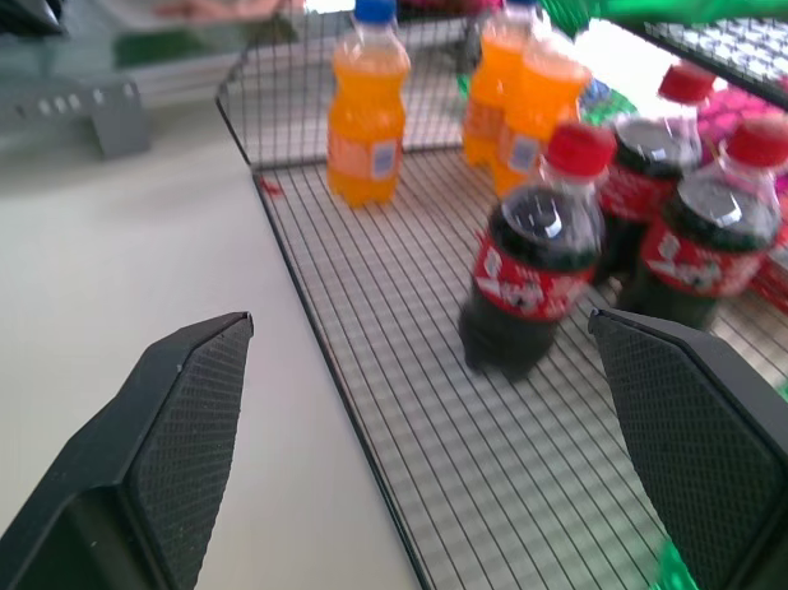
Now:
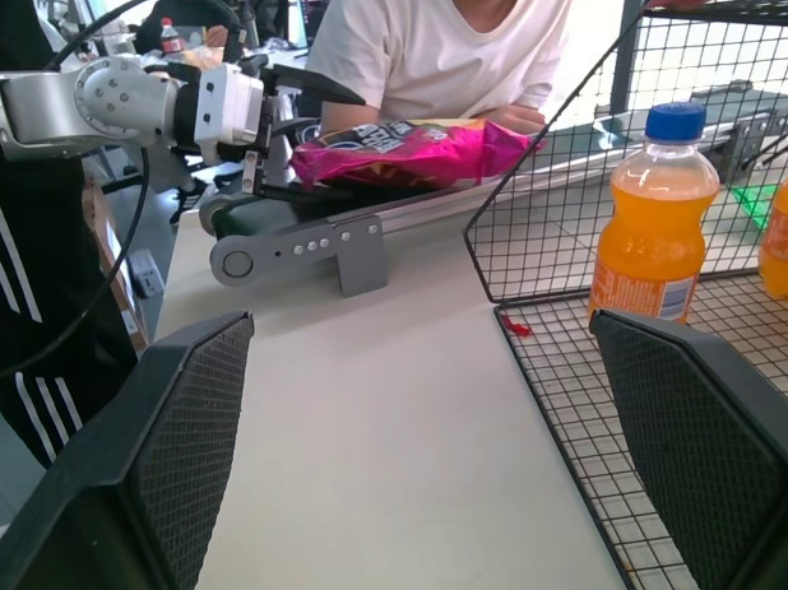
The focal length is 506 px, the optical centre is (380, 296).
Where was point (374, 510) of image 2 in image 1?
[131, 333]
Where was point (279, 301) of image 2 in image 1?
[32, 165]
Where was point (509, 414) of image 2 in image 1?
[253, 254]
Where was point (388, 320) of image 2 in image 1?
[150, 182]
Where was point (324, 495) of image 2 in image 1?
[85, 327]
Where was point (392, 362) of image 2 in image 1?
[152, 218]
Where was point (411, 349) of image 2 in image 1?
[171, 207]
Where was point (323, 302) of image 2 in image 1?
[82, 166]
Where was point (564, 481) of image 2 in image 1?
[290, 298]
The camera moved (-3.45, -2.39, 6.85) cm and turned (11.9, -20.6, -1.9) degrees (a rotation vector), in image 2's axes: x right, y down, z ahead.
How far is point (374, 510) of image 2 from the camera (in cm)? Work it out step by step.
Same point in image 1: (131, 333)
Lens distortion: small
Without the rotation = (131, 333) rotated by (-11.9, 20.6, 1.9) degrees = (324, 429)
Shift in y = 429 - 510 = -81 px
Pixels from centre = 429 - 296 = 133 px
Depth = (focal length · move down - pixels from centre · move ahead) / shift = (506 · (-2.39) - 133 · 6.85) / (-81) = (-1209.34 - 911.05) / (-81) = -2120.39 / (-81) = 26.2 cm
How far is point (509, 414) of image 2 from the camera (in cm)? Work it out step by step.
Same point in image 1: (253, 254)
Lens distortion: small
Without the rotation = (253, 254) rotated by (-11.9, 20.6, 1.9) degrees = (438, 359)
Shift in x = 438 - 509 = -71 px
Pixels from centre = 438 - 380 = 58 px
Depth = (focal length · move right - pixels from centre · move ahead) / shift = (506 · (-3.45) - 58 · 6.85) / (-71) = (-1745.7 - 397.3) / (-71) = -2143 / (-71) = 30.2 cm
